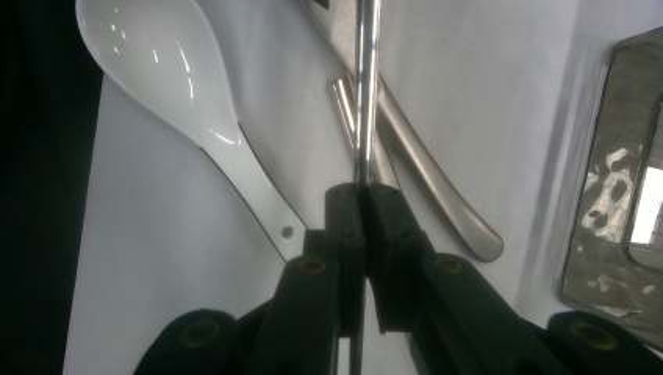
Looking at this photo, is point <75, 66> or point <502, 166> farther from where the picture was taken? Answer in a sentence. Point <502, 166> is further.
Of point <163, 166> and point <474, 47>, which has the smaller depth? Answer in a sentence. Point <163, 166> sits closer.
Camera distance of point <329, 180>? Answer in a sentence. That's 16.1 centimetres.
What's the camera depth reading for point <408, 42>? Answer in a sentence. It's roughly 16.3 centimetres from the lens.
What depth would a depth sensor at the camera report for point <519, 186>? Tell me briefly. Estimated at 18.2 centimetres.
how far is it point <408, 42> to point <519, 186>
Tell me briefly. Best guess: 9.6 centimetres.
